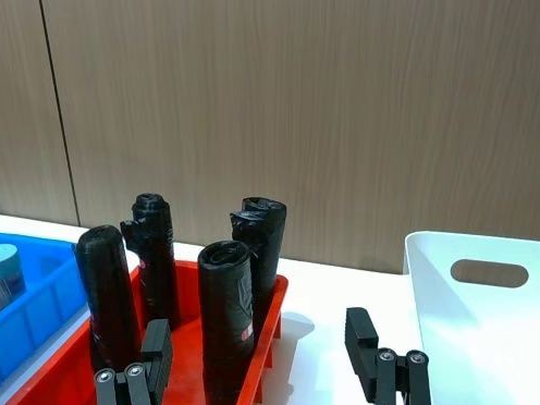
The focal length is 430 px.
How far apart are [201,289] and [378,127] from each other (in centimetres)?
33.4

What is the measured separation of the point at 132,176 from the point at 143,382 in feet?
1.944

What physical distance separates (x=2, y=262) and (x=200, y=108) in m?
0.321

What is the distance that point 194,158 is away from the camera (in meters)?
0.644

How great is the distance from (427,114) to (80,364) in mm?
473

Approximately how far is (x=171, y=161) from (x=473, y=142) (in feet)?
1.376

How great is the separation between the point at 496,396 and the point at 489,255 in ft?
0.467

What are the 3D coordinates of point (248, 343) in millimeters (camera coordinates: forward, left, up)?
(368, 18, -120)

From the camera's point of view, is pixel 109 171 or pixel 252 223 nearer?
pixel 252 223

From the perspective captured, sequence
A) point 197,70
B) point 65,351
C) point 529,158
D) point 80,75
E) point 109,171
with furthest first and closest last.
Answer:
point 109,171
point 80,75
point 197,70
point 529,158
point 65,351

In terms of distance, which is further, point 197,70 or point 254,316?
point 197,70

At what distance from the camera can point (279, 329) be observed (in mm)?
487

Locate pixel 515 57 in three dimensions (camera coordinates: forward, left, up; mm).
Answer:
(488, -276, 164)

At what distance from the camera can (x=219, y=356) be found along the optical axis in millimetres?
361

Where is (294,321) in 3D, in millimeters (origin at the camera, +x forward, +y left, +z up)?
(527, -29, -145)

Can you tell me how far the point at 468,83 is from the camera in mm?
511

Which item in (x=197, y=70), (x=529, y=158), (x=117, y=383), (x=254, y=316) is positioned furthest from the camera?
(x=197, y=70)

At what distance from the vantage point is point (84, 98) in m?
0.655

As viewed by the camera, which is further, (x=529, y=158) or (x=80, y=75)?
(x=80, y=75)

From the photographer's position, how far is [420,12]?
1.625 ft

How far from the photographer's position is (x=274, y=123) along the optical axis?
0.591 meters

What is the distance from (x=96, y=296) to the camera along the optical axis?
0.366 meters

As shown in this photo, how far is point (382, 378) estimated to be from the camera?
135 mm
